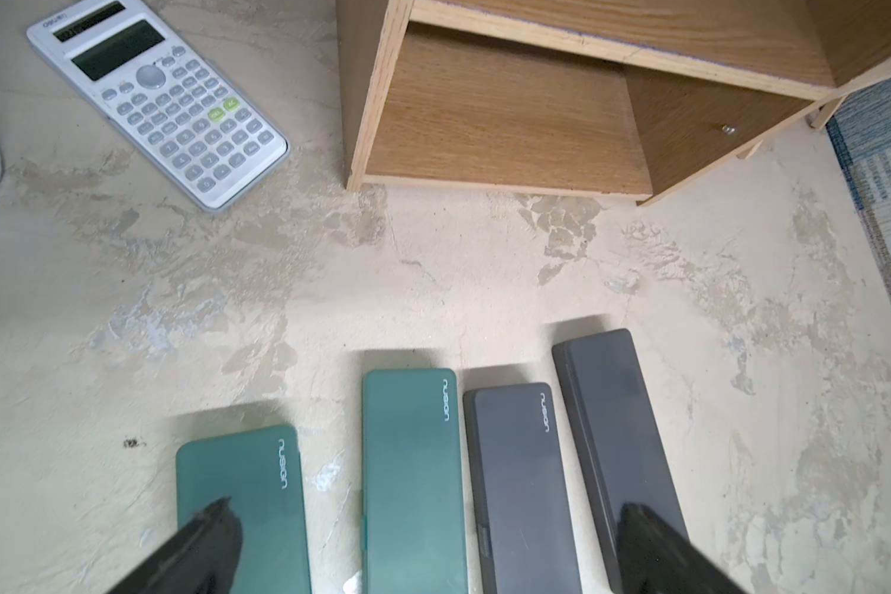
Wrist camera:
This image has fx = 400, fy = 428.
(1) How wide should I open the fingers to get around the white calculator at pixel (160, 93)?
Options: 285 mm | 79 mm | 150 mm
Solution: 79 mm
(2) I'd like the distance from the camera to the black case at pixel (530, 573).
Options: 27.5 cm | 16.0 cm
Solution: 27.5 cm
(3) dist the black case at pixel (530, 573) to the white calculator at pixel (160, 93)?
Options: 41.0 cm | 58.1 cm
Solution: 41.0 cm
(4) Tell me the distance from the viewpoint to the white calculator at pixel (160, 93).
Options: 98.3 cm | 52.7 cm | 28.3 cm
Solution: 28.3 cm
